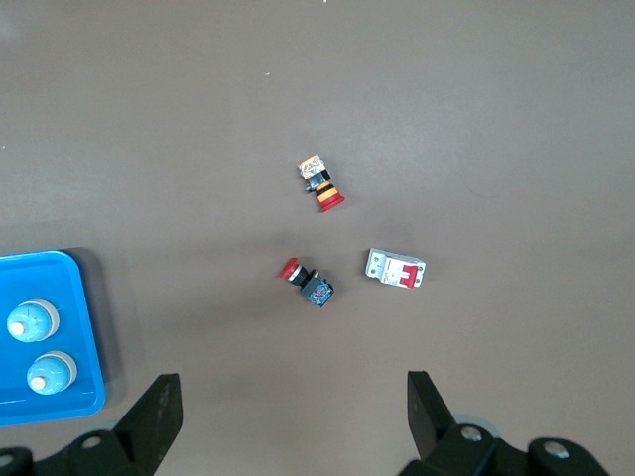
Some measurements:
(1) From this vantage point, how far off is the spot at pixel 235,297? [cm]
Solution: 59 cm
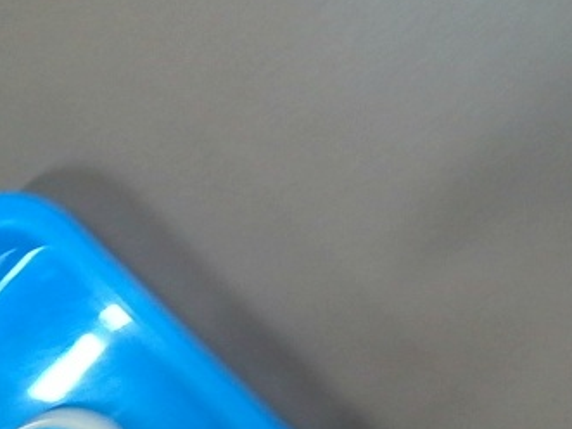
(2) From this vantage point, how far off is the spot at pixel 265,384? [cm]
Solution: 29 cm
